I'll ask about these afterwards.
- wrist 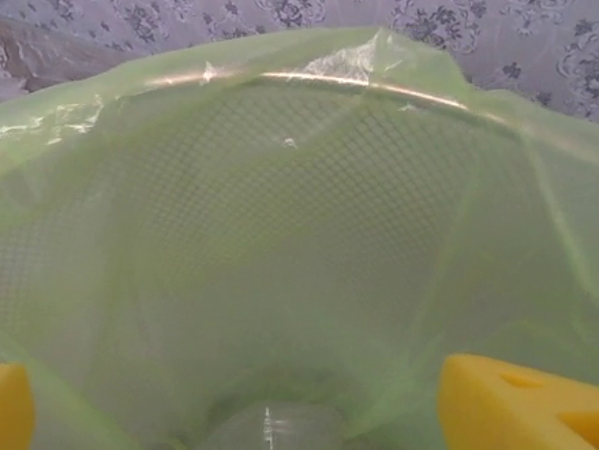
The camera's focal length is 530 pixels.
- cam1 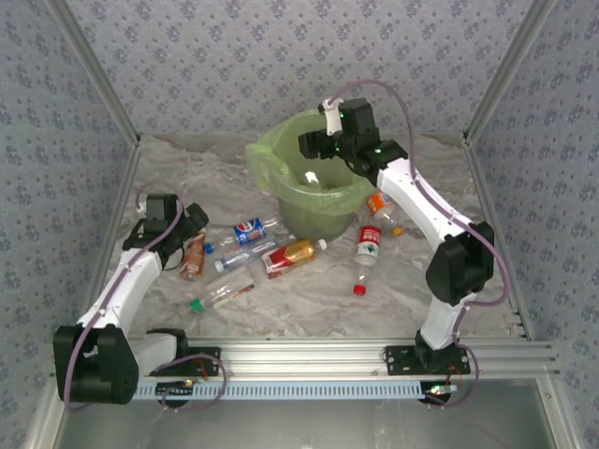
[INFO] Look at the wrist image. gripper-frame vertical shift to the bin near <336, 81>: 3.8 cm up.
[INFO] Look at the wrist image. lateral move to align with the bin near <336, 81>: 2.6 cm to the right.
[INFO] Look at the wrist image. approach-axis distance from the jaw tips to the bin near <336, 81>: 6.1 cm.
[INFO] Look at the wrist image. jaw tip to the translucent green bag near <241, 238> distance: 9.3 cm.
